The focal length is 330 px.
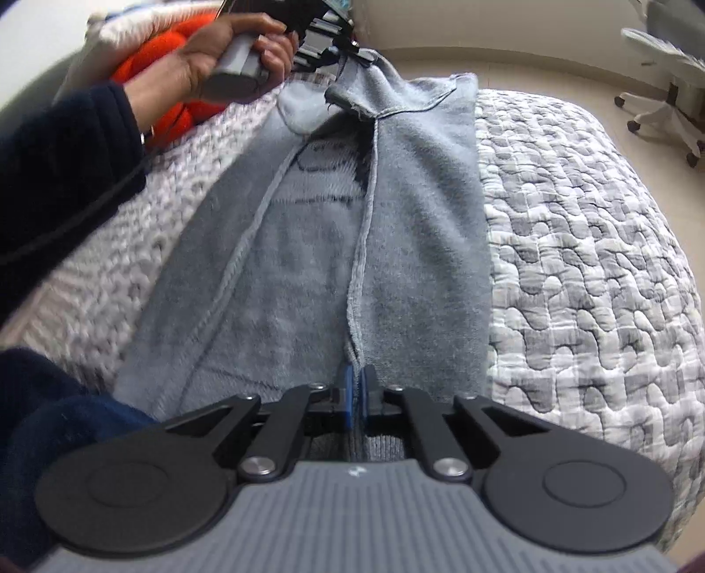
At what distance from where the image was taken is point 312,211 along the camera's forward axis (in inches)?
10.07

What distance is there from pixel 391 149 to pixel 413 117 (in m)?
0.066

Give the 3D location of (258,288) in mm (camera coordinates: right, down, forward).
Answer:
(-66, -2, 220)

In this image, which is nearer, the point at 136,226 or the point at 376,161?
the point at 376,161

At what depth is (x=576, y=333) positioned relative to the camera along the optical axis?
0.153 meters

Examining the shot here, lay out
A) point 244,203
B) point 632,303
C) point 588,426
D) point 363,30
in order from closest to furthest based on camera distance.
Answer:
point 588,426, point 632,303, point 244,203, point 363,30

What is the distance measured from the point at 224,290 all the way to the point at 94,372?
0.161 meters

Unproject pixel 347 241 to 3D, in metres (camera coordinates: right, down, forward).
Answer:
(-0.005, -0.035, 0.225)

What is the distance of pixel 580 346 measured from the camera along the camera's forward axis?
0.149 metres

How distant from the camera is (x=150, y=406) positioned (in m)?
0.181

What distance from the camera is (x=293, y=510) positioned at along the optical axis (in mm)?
46

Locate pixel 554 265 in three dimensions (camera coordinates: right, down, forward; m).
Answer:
(0.130, -0.018, 0.183)

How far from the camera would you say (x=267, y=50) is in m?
0.223

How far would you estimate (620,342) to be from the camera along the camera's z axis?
14.0 centimetres

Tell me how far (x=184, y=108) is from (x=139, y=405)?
1.879 feet

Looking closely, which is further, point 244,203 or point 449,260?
point 244,203

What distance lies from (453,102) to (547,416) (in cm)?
34.4

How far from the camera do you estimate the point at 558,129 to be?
27.9cm

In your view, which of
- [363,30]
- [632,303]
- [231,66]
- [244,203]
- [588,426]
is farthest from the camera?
[363,30]

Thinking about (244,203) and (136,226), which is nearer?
(244,203)

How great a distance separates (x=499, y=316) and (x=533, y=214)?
0.313ft

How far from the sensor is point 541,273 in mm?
182

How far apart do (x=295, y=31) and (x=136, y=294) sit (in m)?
0.305
